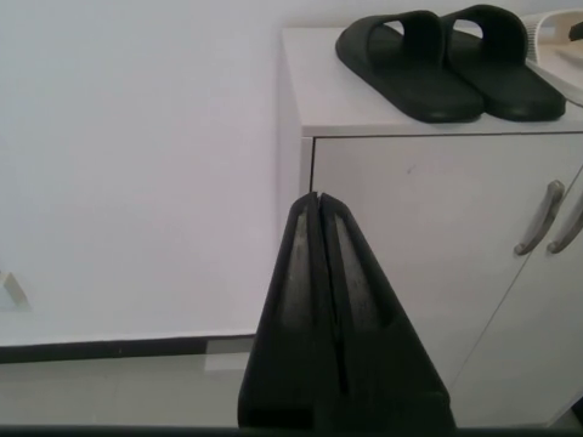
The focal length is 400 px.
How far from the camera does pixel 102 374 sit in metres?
0.997

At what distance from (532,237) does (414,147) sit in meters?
0.214

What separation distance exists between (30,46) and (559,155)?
693 millimetres

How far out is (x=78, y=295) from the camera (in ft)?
2.881

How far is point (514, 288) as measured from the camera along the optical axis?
52.4 cm

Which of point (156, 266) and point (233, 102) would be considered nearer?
point (233, 102)

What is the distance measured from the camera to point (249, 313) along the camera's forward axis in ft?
3.187

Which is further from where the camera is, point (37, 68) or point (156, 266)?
point (156, 266)

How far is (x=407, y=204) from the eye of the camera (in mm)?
406

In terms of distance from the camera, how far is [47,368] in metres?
0.997

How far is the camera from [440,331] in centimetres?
57.8

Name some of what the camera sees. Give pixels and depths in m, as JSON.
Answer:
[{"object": "black slippers", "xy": [452, 61], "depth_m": 0.424}]

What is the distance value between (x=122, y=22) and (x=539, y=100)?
538 millimetres

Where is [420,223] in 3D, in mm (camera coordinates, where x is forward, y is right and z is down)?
(426, 138, 6)

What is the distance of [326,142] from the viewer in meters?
0.346

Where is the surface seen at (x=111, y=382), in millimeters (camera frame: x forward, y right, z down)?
(986, -463, 420)

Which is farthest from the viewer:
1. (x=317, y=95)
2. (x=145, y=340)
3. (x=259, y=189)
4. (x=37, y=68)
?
(x=145, y=340)

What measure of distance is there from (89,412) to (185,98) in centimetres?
80.0
